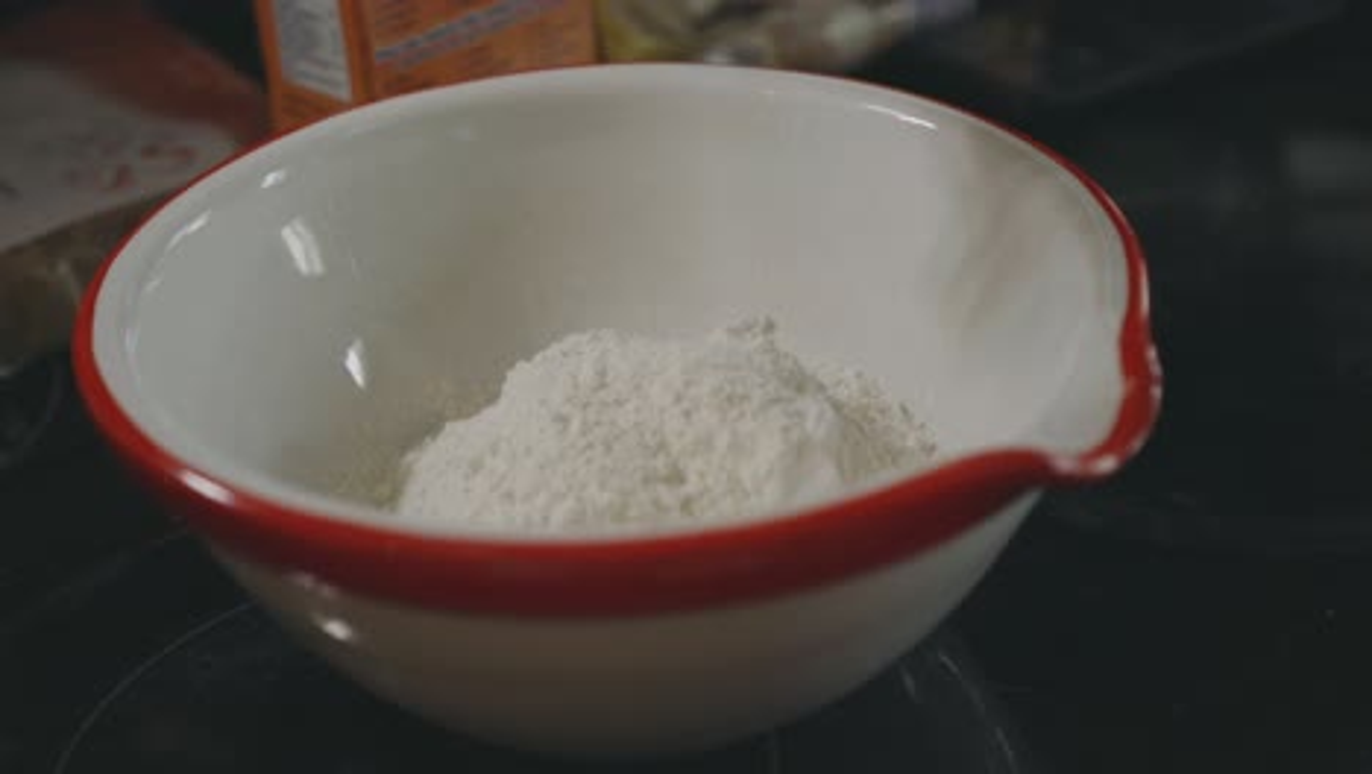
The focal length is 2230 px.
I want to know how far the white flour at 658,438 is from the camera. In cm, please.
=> 49.7 centimetres
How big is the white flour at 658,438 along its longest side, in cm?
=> 11.3 centimetres
